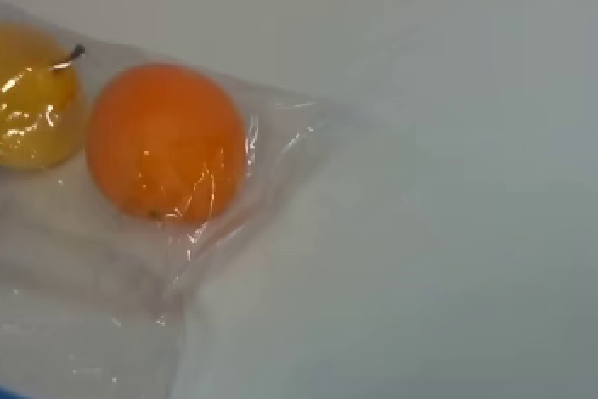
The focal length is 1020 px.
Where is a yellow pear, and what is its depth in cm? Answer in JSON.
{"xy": [9, 82], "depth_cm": 51.0}
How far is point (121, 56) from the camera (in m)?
0.58
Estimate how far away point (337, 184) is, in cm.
52.7
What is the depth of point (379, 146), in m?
0.54
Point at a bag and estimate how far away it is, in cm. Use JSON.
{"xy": [77, 170], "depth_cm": 53.9}
